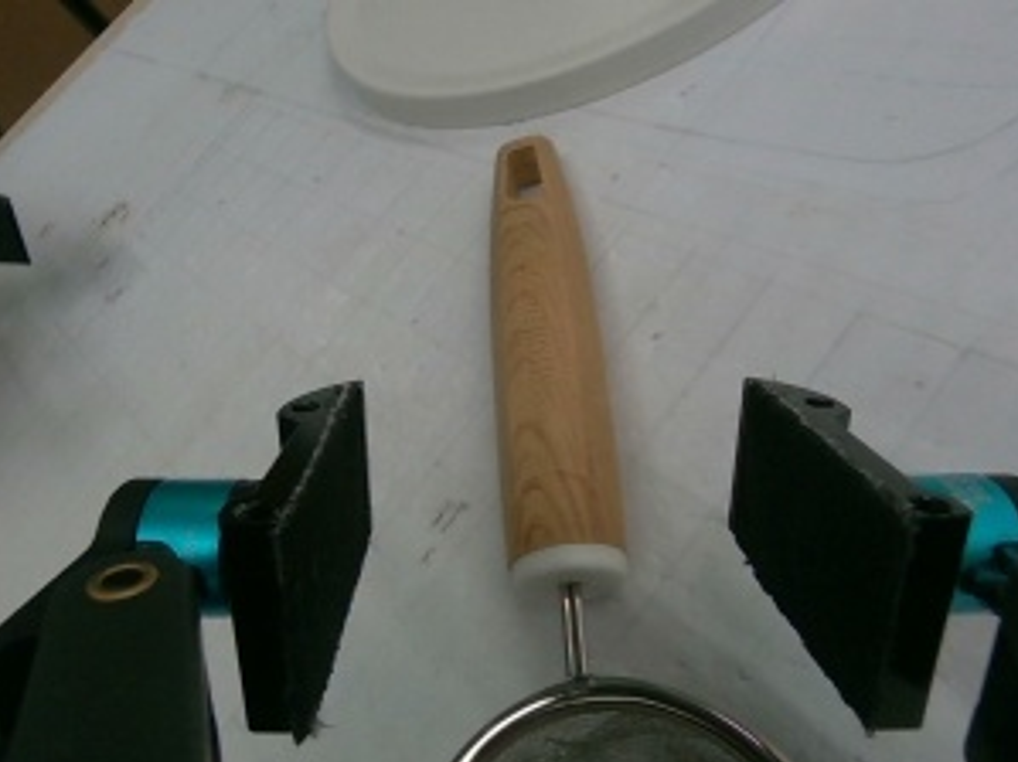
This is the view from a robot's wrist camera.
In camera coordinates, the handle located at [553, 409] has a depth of five inches.
